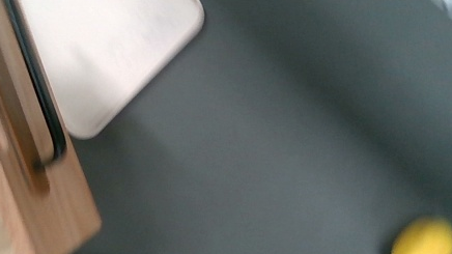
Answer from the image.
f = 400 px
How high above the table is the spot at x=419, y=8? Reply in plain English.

Relative to the table, the height of the spot at x=419, y=8 is 0.0 in.

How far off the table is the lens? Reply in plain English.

The lens's height over the table is 22.7 in.

